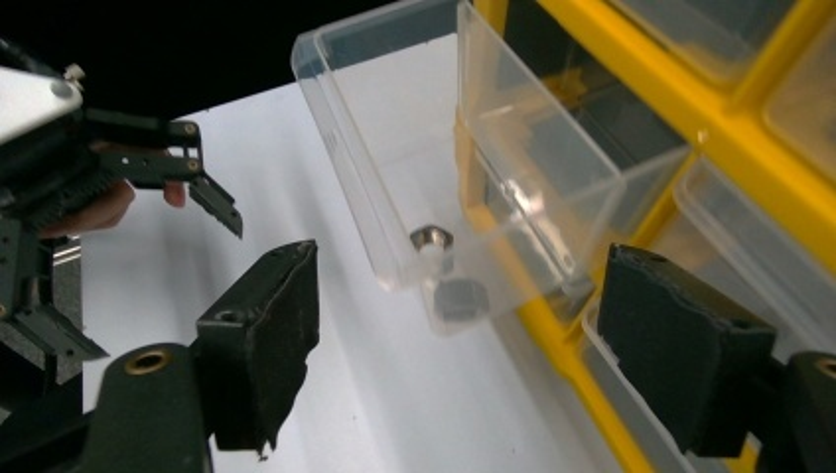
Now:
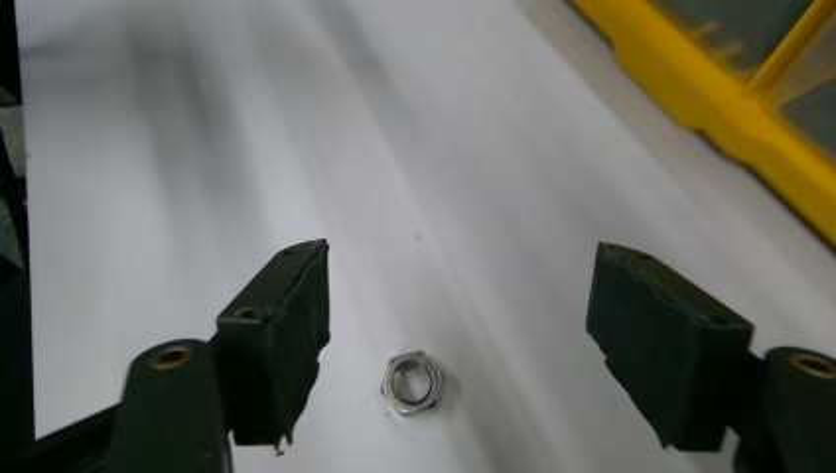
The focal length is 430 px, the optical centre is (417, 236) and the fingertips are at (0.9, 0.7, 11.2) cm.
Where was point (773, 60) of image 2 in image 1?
[582, 314]
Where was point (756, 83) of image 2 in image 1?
[571, 332]
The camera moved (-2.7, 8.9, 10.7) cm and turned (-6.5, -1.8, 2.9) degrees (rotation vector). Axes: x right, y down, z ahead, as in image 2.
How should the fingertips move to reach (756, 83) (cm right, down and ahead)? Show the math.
Match in image 1: (571, 332)
Lens distortion: small
Corrected for the turn = (571, 332) rotated by (6.5, 1.8, -2.9) degrees = (587, 275)
Parallax in y = 275 - 83 = 192 px
Pixels from centre = 275 - 236 = 39 px
Depth = (focal length * move down - pixels from centre * move ahead) / parallax = (430 * 8.9 - 39 * 10.7) / 192 = (3827 - 417.3) / 192 = 3409.7 / 192 = 17.8 cm
Right of the camera: about 14.2 cm
Down from the camera: about -6.4 cm
Offset = (right, down, depth) - fingertips = (14.2, -6.4, 17.8) - (0.9, 0.7, 11.2) = (13.3, -7.1, 6.6) cm
Between the fingers? no
